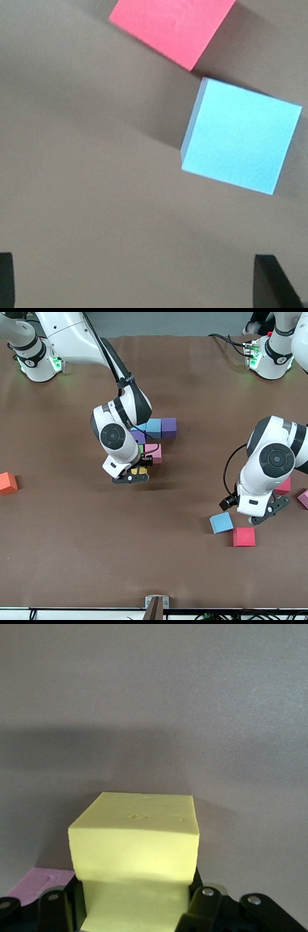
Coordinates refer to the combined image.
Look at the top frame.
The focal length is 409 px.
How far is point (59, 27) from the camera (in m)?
0.310
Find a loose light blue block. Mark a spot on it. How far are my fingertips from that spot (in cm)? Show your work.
Where the fingertips would meet: at (133, 277), depth: about 16.4 cm
Loose light blue block: at (242, 136), depth: about 25.3 cm
Forward = object depth - fingertip depth = 25.3 - 16.4 = 8.9 cm
Right of the fingertips: about 6.2 cm
Down from the fingertips: about -5.4 cm
Distance = sqrt(forward^2 + right^2 + down^2) = sqrt(8.9^2 + 6.2^2 + (-5.4)^2) = 12.1 cm
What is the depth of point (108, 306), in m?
0.339
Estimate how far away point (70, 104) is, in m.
0.318
